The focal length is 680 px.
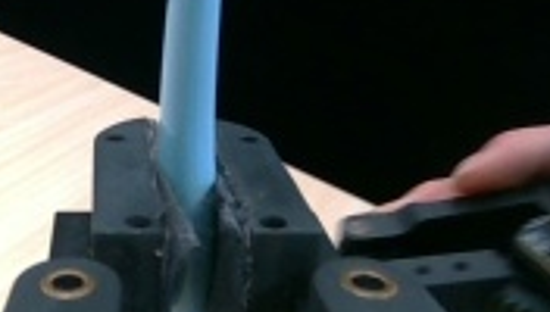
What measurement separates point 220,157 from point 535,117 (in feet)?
3.73

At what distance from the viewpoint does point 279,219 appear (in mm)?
84

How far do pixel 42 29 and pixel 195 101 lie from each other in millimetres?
1303

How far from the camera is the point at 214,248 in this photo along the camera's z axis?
0.09 m

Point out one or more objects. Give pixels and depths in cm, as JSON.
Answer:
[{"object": "toothbrush handle", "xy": [201, 67], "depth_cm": 8.8}]

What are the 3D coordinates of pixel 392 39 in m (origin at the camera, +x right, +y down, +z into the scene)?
(0.183, -0.192, 1.166)

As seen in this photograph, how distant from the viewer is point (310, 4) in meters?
1.17

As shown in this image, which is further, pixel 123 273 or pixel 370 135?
pixel 370 135

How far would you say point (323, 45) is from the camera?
1189 millimetres

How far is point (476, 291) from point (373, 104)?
103.2 cm

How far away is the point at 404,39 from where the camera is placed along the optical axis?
116.1 centimetres

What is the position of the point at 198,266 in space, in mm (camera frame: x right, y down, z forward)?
(-10, 15, 90)

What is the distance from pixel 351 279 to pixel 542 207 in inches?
5.48

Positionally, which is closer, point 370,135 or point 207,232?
point 207,232

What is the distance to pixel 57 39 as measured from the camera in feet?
4.21

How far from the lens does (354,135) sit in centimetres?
123.0

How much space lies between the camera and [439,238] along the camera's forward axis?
0.20m

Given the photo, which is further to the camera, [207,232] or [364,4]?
[364,4]
